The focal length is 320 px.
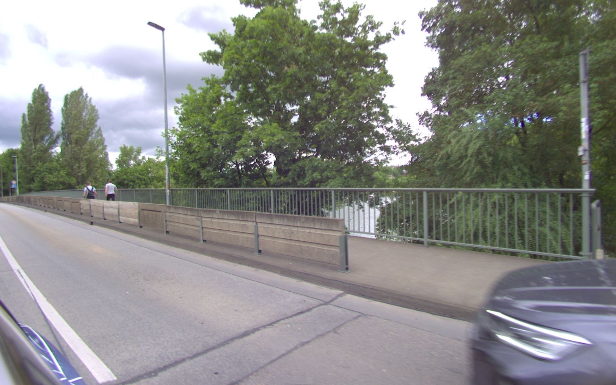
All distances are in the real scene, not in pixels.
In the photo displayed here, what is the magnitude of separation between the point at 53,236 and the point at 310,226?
29.4 feet

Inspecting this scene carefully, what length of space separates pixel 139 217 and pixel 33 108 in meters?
91.6

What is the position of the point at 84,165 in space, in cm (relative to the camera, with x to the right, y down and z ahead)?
(-5295, -617, 7752)

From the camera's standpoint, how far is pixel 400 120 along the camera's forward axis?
11.6 meters

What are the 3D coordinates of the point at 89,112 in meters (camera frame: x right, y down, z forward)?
(-53.22, -19.22, 79.89)

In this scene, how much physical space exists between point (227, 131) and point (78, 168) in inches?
3252

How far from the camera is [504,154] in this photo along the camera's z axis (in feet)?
24.1

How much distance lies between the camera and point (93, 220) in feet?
43.7

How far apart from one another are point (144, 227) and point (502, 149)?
10.6 metres

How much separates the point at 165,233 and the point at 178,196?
5.85m

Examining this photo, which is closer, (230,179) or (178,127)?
(230,179)

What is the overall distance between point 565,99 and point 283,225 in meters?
6.79

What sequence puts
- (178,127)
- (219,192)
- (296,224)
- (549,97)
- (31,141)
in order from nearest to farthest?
(296,224), (549,97), (219,192), (178,127), (31,141)

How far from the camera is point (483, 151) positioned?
767 cm

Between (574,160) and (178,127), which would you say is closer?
(574,160)

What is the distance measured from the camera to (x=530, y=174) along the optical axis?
8209mm

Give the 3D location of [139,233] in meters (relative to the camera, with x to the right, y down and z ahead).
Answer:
(-4.93, 1.24, 9.66)

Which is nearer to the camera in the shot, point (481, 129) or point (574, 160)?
point (481, 129)

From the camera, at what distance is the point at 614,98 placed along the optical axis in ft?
24.1

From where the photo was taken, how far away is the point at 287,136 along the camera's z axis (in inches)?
453

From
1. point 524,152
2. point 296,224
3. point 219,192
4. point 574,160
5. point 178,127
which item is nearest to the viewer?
point 296,224

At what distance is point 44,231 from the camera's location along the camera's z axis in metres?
10.9

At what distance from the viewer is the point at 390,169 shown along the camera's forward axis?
1286 centimetres
